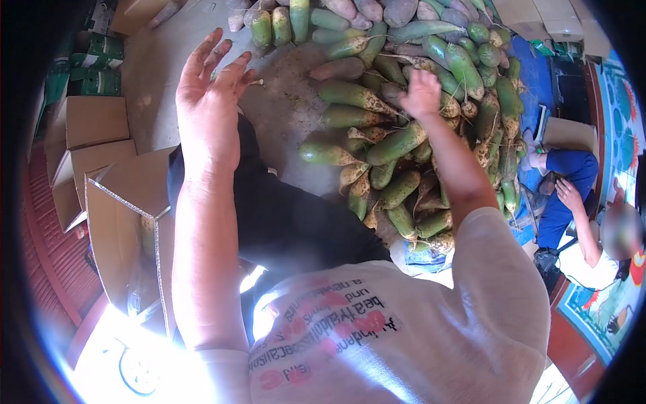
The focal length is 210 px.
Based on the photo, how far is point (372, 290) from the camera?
207 mm

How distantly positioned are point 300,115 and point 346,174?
0.747 ft

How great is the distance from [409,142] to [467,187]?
25.4 cm

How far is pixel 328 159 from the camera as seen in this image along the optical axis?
57.9 cm

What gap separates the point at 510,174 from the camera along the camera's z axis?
0.573m

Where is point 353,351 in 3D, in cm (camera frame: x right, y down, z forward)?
(1.4, 13.3, 14.7)

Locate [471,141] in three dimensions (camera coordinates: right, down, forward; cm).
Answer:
(43.3, -19.5, 55.5)

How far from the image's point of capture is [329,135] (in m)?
0.591

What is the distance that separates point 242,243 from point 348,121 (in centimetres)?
42.4

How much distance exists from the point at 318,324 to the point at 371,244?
0.760ft

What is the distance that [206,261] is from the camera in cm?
15.0

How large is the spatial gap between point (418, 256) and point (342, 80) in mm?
722

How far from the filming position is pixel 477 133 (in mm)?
506

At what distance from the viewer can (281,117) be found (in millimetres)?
570

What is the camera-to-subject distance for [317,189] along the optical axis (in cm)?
65.5

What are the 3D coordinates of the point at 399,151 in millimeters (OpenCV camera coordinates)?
(159, -130, 514)

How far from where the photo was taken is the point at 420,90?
0.377 m

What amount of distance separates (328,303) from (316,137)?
506 mm
